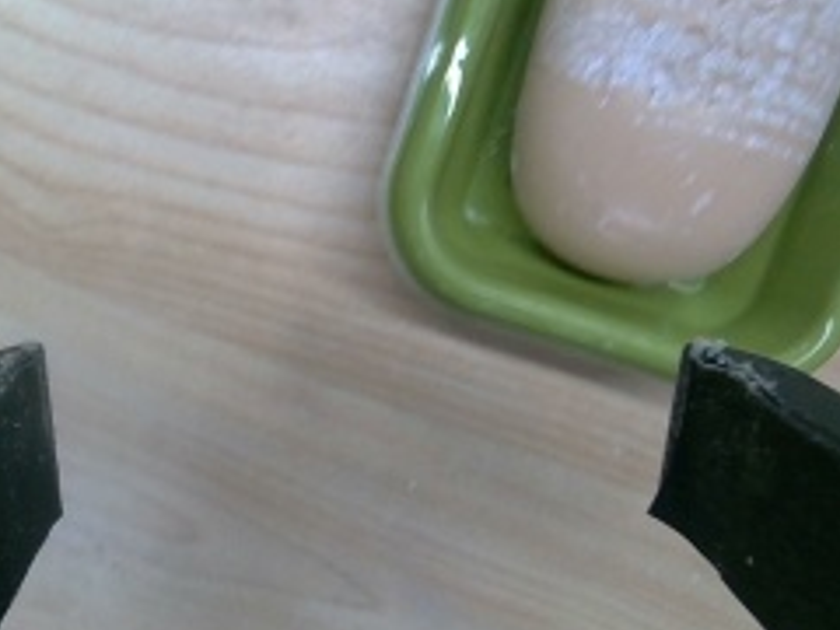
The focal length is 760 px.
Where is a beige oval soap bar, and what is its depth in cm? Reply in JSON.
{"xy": [698, 40], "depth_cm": 13.3}
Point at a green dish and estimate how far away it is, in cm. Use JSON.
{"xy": [778, 302], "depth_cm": 14.6}
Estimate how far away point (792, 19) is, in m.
0.13
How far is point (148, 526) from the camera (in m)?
0.19
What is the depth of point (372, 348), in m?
0.18
